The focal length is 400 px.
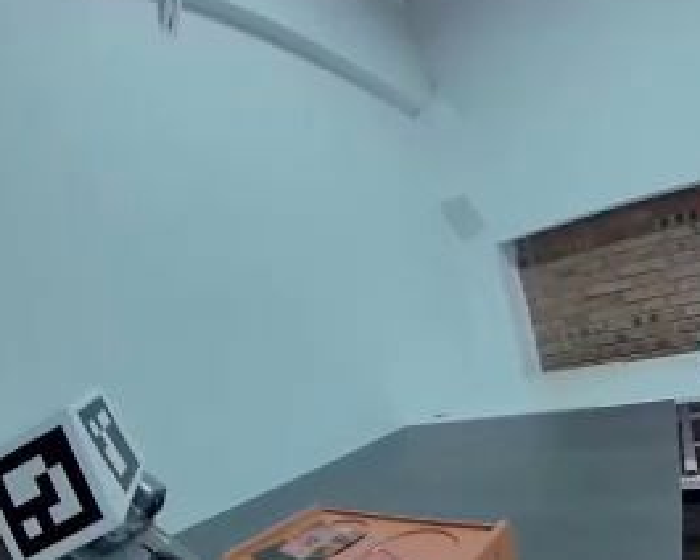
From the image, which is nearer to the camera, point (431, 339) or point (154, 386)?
point (154, 386)

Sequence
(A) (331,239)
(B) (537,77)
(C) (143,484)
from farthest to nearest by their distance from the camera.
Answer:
(B) (537,77) > (A) (331,239) > (C) (143,484)

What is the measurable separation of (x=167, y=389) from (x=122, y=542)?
611 mm

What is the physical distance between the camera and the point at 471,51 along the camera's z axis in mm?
1941

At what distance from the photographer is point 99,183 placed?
0.79 m

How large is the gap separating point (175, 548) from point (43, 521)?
4.25 inches

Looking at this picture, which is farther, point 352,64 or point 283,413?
point 352,64

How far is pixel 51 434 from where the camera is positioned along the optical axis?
0.525 ft

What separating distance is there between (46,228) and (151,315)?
260mm

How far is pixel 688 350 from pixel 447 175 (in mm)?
1335

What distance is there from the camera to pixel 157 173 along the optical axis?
898 mm

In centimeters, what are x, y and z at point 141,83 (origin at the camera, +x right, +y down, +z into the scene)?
(-49.7, -49.6, 94.6)

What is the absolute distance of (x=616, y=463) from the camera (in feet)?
1.51

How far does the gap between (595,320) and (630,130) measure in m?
0.83

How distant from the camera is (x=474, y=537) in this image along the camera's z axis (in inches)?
9.98

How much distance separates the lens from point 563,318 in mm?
1724

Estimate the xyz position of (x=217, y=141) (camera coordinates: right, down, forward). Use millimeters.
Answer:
(-335, -363, 1054)

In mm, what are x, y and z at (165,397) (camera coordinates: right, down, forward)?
(-365, 210, 729)

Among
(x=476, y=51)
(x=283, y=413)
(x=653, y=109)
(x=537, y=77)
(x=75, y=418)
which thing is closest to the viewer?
(x=75, y=418)

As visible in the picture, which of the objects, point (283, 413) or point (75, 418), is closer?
point (75, 418)

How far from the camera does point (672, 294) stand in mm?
1414

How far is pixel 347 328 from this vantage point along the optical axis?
1.15 m

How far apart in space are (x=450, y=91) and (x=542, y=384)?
150.3 centimetres
